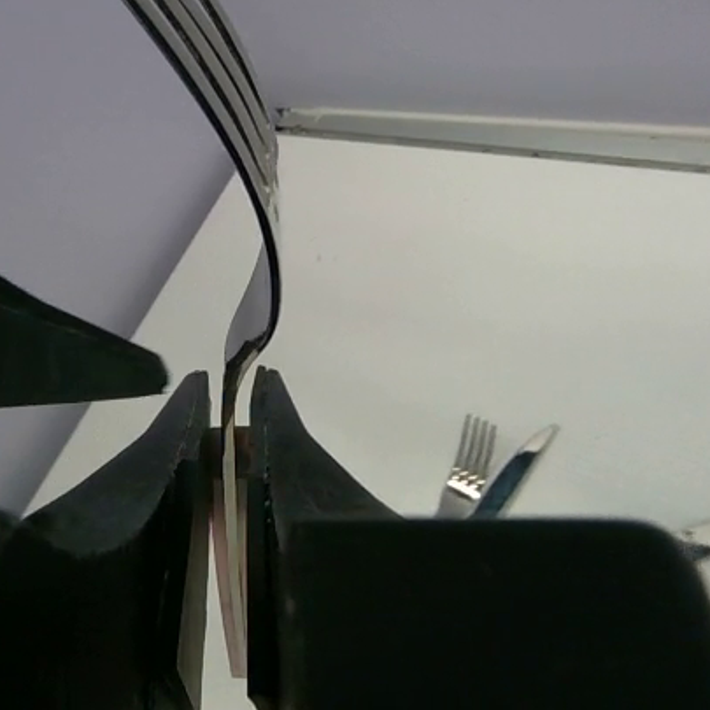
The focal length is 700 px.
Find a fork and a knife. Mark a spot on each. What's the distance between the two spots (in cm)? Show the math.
Fork: at (465, 482), depth ≈ 46.8 cm
Knife: at (497, 500), depth ≈ 45.0 cm
Difference in the image plane ≈ 1.7 cm
Depth difference = 46.8 - 45.0 = 1.8 cm
Total distance = √(difference in the image plane² + depth difference²) = √(1.7² + 1.8²) = 2.5 cm
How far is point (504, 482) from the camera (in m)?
0.454
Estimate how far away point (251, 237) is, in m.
0.727
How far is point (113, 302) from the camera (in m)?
0.766
